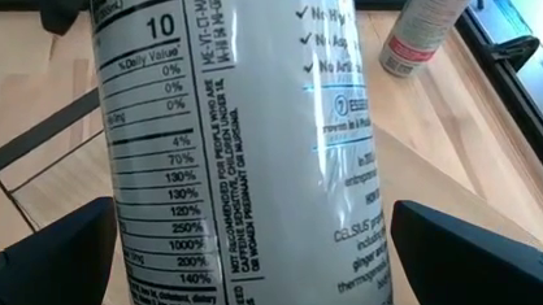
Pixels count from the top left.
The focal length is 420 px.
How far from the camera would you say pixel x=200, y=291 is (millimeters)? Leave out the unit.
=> 74
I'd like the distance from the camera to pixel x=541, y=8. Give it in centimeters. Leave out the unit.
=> 225.4
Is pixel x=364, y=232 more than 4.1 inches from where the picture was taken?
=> no
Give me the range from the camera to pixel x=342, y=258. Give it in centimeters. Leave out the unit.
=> 7.6
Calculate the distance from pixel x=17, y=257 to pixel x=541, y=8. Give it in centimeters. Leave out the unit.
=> 269.8
